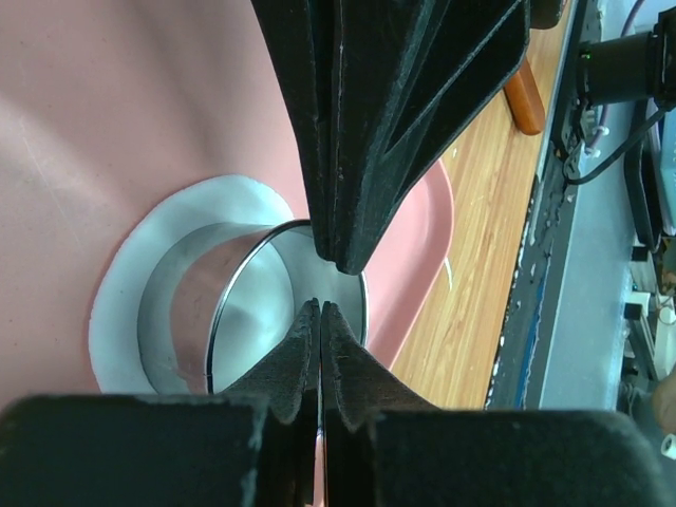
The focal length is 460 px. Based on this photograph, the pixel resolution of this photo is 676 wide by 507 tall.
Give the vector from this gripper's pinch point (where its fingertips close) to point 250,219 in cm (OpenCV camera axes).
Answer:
(-2.5, -3.1, 1.3)

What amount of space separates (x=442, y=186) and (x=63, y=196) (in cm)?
19.0

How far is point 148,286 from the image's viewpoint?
132 mm

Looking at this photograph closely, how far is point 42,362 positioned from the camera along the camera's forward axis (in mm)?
115

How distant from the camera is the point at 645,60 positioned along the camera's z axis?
43.2 cm

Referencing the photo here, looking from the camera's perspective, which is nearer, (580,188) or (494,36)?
(494,36)

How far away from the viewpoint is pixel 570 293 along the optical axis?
1.688 feet

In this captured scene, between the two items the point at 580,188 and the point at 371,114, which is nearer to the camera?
the point at 371,114

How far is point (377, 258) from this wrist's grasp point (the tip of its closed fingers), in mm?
83

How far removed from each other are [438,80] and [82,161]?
0.095 m

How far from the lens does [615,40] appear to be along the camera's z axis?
456mm

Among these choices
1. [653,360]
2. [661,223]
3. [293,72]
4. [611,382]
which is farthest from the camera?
[653,360]

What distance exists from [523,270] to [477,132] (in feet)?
0.471

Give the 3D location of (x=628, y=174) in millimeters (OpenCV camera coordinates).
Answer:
(451, -122, 718)

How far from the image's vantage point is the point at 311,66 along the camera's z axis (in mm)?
95

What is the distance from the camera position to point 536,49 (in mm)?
395

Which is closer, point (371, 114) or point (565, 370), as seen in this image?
point (371, 114)

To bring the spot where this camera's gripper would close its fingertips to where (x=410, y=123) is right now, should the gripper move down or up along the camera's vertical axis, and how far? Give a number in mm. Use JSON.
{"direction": "up", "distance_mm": 50}

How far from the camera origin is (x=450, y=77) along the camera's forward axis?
108 mm

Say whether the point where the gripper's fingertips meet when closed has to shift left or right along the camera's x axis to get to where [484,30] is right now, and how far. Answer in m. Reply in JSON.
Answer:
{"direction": "right", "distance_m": 0.040}

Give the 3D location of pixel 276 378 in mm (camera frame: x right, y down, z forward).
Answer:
(-12, 23, 85)

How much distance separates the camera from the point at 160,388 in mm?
132

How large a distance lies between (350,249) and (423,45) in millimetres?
51

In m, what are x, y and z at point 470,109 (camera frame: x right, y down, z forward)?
(0.037, -0.040, 0.128)

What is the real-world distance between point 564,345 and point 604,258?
0.216 m

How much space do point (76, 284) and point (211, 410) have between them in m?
0.107

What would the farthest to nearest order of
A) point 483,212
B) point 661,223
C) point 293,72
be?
point 661,223
point 483,212
point 293,72
